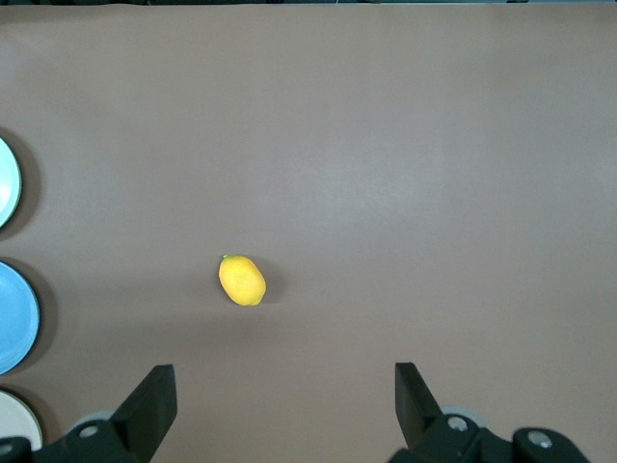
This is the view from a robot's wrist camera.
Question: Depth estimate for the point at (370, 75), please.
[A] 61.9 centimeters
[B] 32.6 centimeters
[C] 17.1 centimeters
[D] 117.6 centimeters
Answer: A

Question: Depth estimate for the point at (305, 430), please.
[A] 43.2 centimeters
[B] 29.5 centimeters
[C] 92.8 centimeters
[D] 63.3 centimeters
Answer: D

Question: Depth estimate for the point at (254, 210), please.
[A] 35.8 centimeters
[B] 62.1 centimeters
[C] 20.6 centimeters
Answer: B

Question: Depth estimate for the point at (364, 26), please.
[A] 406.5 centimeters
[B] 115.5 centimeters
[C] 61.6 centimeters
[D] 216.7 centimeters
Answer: C

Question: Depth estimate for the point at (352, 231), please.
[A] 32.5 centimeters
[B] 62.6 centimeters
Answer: B

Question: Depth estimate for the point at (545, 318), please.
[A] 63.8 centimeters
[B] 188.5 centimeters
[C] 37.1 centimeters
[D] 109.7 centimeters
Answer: A

